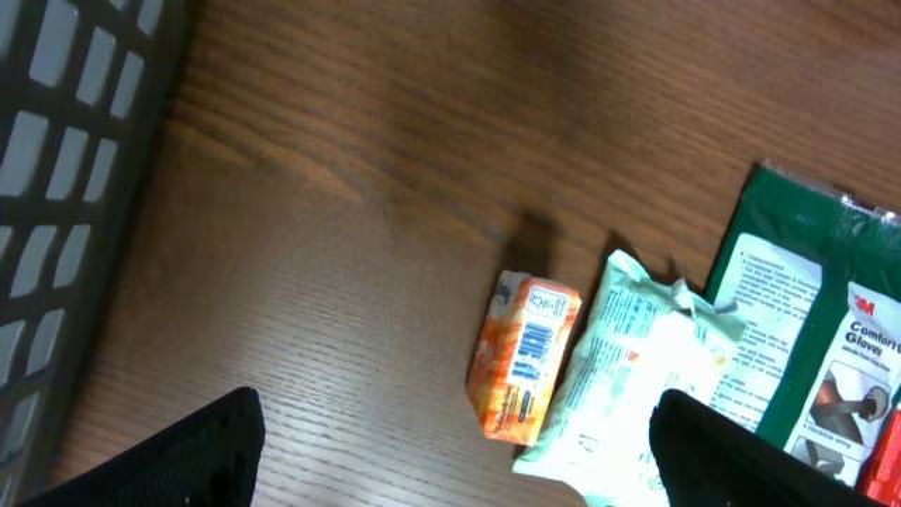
Q: Is the small orange box @ (532,310) offset from the gripper's forward axis by at most 30 millimetres?
[A] No
[B] Yes
A: A
Q: Is the straight-line distance from the robot's fingertips to the pale green pouch more than 300 millimetres?
[A] Yes
[B] No
A: B
